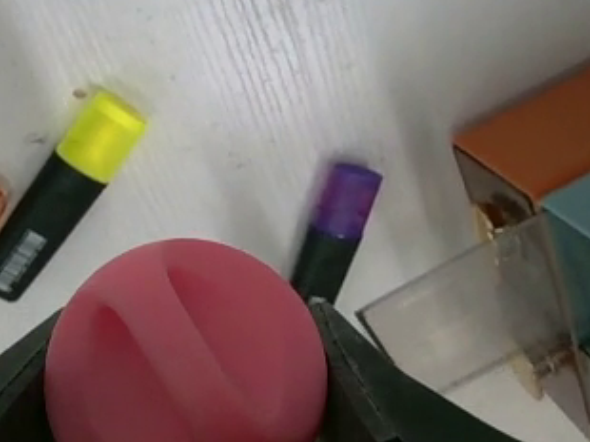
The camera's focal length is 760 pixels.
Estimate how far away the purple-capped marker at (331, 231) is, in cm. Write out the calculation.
Physical span ≈ 2.5 cm
Opposite edges: (310, 224), (358, 241)
Span in the image = sqrt((358 - 310)^2 + (241 - 224)^2) = 51 px
Depth = focal length * physical span / span in the image = 760 * 2.5 / 51 = 37.3 cm
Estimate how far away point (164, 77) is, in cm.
32.3
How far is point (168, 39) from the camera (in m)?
0.316
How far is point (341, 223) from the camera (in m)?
0.356
